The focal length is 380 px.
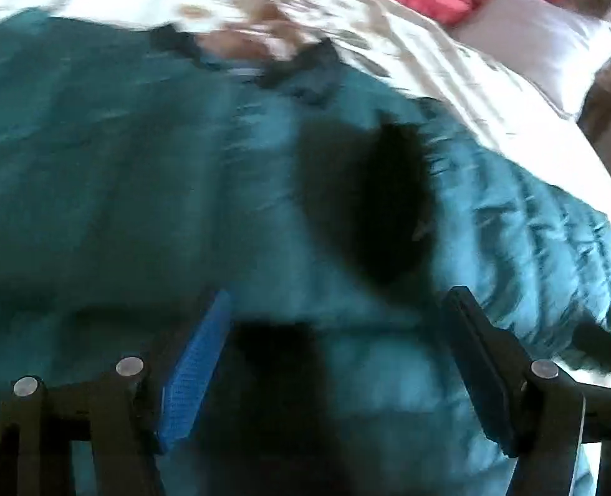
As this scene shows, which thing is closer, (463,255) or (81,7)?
(463,255)

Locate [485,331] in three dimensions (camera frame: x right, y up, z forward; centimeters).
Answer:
(4.3, -2.2, 8.6)

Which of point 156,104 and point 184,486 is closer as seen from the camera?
point 184,486

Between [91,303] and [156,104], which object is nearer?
[91,303]

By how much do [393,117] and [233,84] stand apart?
0.485 feet

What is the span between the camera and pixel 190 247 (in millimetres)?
158

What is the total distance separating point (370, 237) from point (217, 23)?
0.299 metres

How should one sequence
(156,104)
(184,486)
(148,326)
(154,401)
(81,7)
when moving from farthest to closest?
(81,7) > (156,104) > (148,326) > (184,486) > (154,401)

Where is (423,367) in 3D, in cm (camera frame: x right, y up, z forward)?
(6.4, -6.9, 20.2)

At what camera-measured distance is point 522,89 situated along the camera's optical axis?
0.617m

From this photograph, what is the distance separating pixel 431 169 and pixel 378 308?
3.13 inches

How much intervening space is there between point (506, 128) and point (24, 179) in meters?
0.546

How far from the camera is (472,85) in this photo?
501 millimetres

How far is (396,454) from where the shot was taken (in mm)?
167

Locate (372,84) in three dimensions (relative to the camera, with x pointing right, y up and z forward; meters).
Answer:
(0.059, 0.145, 0.316)

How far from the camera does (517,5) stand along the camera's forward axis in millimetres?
741

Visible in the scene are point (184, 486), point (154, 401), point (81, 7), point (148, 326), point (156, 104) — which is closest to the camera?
point (154, 401)

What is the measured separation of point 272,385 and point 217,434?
3.5cm

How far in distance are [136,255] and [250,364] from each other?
69 mm

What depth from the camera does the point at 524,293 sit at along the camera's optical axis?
186 millimetres

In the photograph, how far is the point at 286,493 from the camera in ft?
0.473

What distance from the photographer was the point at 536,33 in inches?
27.22

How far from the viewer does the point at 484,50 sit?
2.480ft
